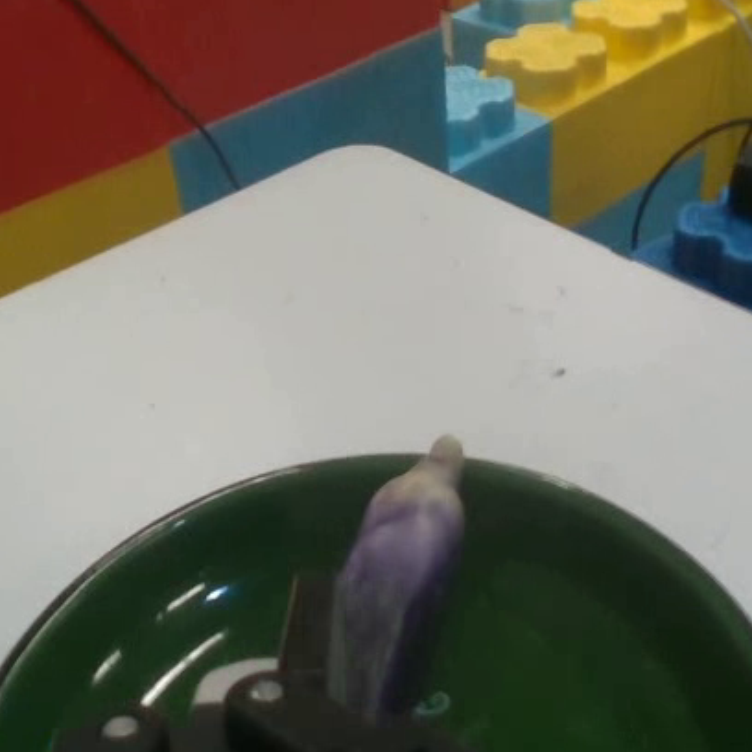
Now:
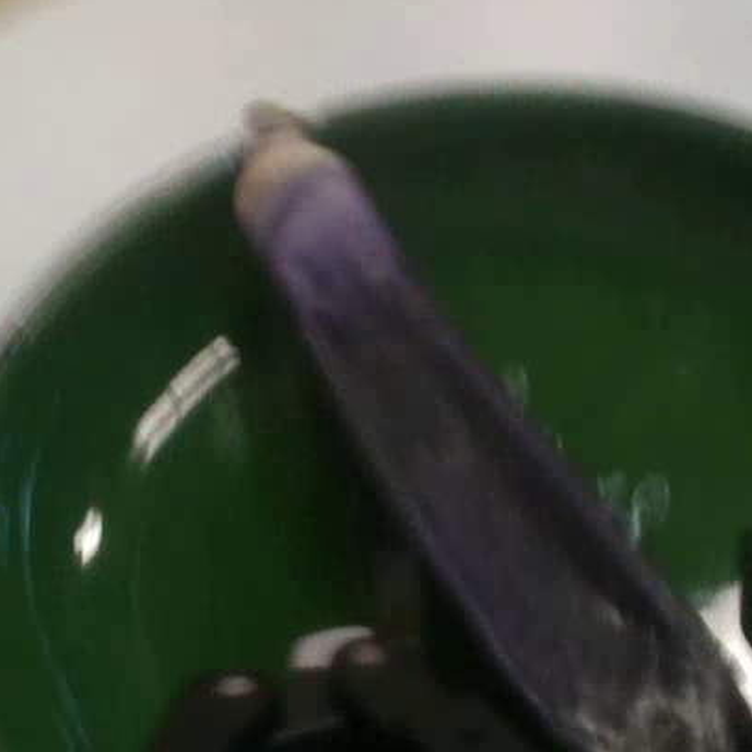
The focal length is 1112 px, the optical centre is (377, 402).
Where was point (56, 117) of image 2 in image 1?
[1, 373]
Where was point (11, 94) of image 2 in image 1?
out of view
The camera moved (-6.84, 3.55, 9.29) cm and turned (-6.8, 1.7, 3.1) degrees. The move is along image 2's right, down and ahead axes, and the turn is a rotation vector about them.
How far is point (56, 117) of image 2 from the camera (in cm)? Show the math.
Same point in image 1: (1, 373)
Lens distortion: small
Without the rotation = (1, 373) rotated by (6.8, -1.7, -3.1) degrees = (-44, 261)
Disparity in y = 261 − 117 = 144 px
Pixels from centre = 261 − 402 = -141 px
Depth = (focal length × move down − pixels from centre × move ahead) / disparity = (1112 × 3.55 − (-141) × 9.29) / 144 = (3947.6 − (-1309.89)) / 144 = 5257.49 / 144 = 36.5 cm
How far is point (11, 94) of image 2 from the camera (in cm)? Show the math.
Same point in image 1: out of view, so can't triangulate
Depth by eye ≈ 38.4 cm
